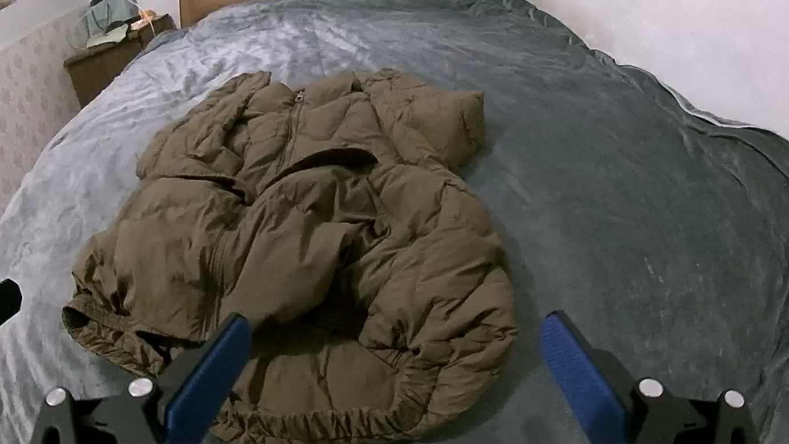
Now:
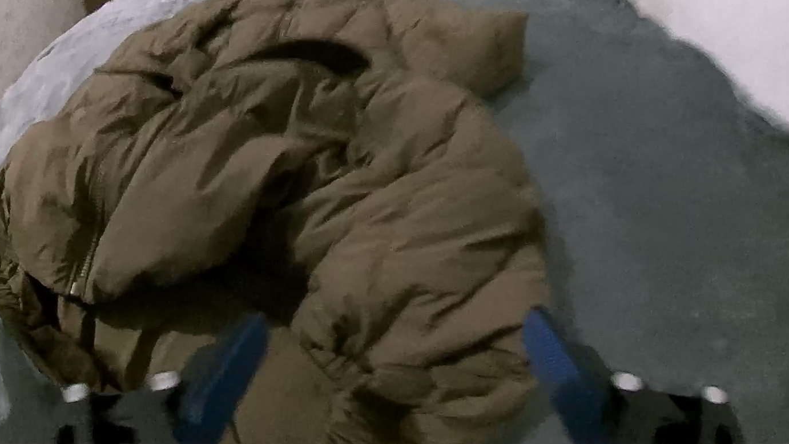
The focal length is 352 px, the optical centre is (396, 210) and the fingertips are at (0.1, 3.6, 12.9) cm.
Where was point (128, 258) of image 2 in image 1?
[255, 309]
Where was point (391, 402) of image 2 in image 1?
[432, 362]
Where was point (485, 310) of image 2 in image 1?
[474, 304]
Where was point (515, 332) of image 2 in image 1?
[492, 312]
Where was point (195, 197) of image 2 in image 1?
[299, 266]
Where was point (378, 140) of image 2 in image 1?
[393, 216]
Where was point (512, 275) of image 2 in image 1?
[487, 285]
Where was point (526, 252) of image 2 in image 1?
[495, 272]
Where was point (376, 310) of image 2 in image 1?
[416, 314]
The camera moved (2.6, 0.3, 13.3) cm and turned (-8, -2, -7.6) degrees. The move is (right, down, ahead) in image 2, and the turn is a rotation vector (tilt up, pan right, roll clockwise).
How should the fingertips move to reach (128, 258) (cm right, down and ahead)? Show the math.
Match in image 1: (255, 309)
Lens distortion: too large to triangulate
Depth ≈ 14.0 cm
Right of the camera ≈ -13.7 cm
Down from the camera ≈ 2.4 cm
From the fingertips = (right, down, depth) − fingertips = (-13.7, 2.4, 14.0) − (0.1, 3.6, 12.9) = (-13.8, -1.2, 1.1) cm
Would the fingertips close on that exact spot? no
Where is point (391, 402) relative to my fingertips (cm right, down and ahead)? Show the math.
Match in image 1: (432, 362)
Lens distortion: noticeable, but triangulation still works here
Without the rotation = (432, 362) rotated by (8, 2, 7.6) degrees = (426, 311)
Parallax in y = 311 − 402 = -91 px
Pixels from centre = 311 − 210 = 101 px
Depth = (focal length × move down − pixels from centre × move ahead) / parallax = (352 × 0.3 − 101 × 13.3) / (-91) = (105.6 − 1343.3) / (-91) = -1237.7 / (-91) = 13.6 cm
Right of the camera ≈ -0.2 cm
Down from the camera ≈ 8.3 cm
From the fingertips = (right, down, depth) − fingertips = (-0.2, 8.3, 13.6) − (0.1, 3.6, 12.9) = (-0.3, 4.7, 0.7) cm
Would the fingertips close on that exact spot? no
